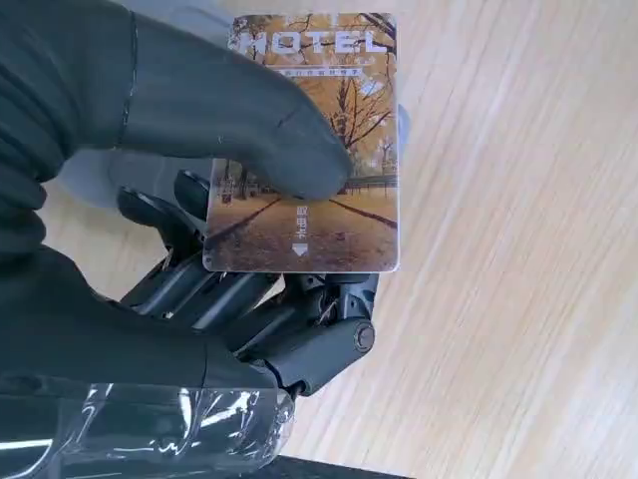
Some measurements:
Q: Please report the distance between the lens and point (480, 369).
A: 24 cm
Q: Please report the distance between the lens and point (471, 45).
A: 20 cm
Q: Please report the distance between the lens and point (440, 412).
A: 24 cm
Q: Please report the distance between the lens and point (397, 314).
A: 22 cm
Q: Please report the distance between the lens and point (557, 236).
A: 23 cm
Q: Please report the distance between the lens and point (460, 333).
A: 23 cm
Q: Give the depth of point (450, 20) relative to the camera.
A: 20 cm
